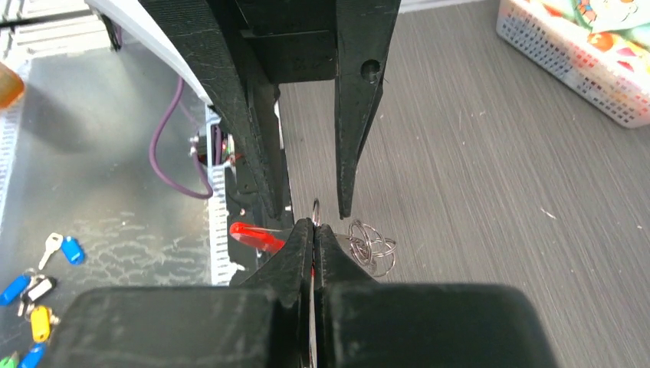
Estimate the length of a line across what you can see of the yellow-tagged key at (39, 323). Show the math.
Actual size ≈ 4.9 cm
Edges: (39, 306), (41, 342)
Size in pixels = √((41 - 39)² + (342 - 306)²) = 36 px
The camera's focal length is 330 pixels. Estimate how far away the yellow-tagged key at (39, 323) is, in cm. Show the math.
Distance from the camera = focal length · actual size / size in pixels = 330 · 4.9 / 36 = 44.9 cm
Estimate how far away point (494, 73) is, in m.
0.574
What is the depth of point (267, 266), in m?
0.093
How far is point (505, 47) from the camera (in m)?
0.591
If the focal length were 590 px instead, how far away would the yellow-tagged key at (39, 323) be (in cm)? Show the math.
Distance from the camera = focal length · actual size / size in pixels = 590 · 4.9 / 36 = 80.3 cm
